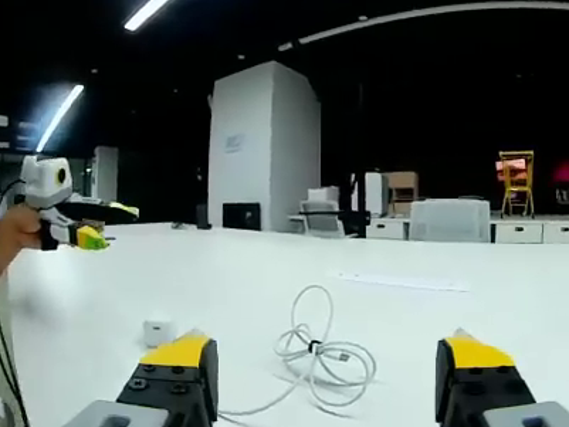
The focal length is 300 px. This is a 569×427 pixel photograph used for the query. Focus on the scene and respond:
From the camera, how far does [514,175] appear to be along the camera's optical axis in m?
2.18

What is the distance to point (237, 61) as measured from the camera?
3.25 meters

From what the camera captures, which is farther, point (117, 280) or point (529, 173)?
point (529, 173)

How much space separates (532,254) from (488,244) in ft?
0.78

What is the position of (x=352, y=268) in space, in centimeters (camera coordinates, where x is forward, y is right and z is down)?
(69.3, 15.9, 13.3)

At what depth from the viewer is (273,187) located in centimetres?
320.2

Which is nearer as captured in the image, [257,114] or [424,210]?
[424,210]

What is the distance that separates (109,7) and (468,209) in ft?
11.38

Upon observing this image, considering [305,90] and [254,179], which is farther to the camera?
[305,90]

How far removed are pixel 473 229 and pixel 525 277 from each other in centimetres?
104.3

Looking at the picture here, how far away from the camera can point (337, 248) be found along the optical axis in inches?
38.64

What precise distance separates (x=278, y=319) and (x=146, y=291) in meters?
0.26

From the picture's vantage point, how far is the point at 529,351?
0.700 feet

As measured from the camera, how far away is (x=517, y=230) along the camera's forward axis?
5.795 feet

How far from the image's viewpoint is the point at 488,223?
1313 mm

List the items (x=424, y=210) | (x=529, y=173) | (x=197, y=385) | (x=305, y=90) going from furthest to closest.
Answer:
(x=305, y=90) > (x=529, y=173) > (x=424, y=210) > (x=197, y=385)

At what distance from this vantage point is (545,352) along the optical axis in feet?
0.65

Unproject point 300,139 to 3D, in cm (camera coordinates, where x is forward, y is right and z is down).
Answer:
(353.1, 17.8, -88.4)

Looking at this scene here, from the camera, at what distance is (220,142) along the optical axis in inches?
137.68

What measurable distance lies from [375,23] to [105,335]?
3.05 metres

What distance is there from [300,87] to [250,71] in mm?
657

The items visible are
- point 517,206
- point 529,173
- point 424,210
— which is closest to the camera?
point 424,210

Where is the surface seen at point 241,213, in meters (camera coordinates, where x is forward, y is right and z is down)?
(3.147, -0.449, 0.003)
